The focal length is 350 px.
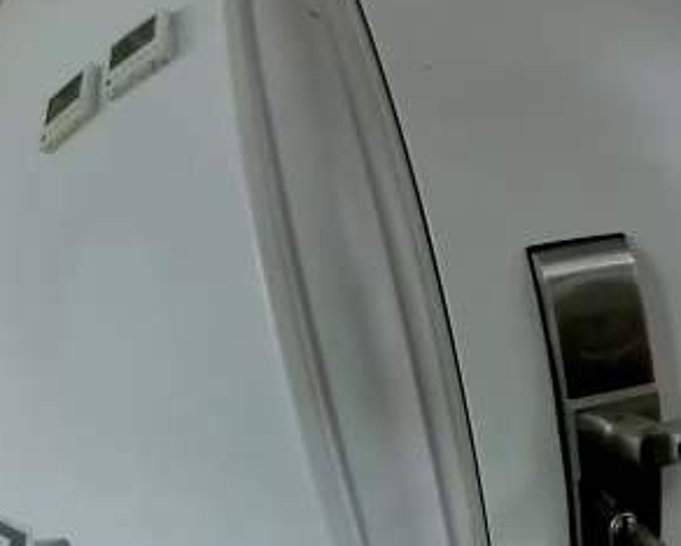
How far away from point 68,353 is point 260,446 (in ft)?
0.78

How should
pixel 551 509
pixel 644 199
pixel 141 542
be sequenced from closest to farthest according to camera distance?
1. pixel 551 509
2. pixel 644 199
3. pixel 141 542

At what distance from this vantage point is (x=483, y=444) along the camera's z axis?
19.8 centimetres

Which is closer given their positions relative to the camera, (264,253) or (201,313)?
(264,253)

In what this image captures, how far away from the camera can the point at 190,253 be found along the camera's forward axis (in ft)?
0.96

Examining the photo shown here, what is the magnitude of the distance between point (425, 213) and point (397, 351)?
3.73 inches

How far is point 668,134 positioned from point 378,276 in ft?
0.80

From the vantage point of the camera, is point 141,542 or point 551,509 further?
point 141,542

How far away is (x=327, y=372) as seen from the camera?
21.7 cm

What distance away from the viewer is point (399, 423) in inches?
8.18

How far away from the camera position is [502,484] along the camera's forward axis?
0.19 m

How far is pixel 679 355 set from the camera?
0.17 m

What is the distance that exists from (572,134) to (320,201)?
18.1 centimetres

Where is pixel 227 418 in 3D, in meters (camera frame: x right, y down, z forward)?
(-0.091, 0.107, 0.255)

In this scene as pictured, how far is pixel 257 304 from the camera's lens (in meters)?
0.27

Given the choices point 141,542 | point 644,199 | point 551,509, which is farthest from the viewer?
point 141,542

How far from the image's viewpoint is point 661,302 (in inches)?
7.20

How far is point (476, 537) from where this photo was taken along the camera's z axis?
183 mm

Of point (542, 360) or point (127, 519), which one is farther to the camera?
point (127, 519)

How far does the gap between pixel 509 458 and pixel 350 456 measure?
0.11 meters

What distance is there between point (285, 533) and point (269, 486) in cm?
4.0

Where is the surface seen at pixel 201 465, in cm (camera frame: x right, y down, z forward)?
(-12.0, 14.8, 25.4)

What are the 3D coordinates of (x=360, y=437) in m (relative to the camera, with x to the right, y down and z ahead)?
(0.011, 0.102, 0.205)
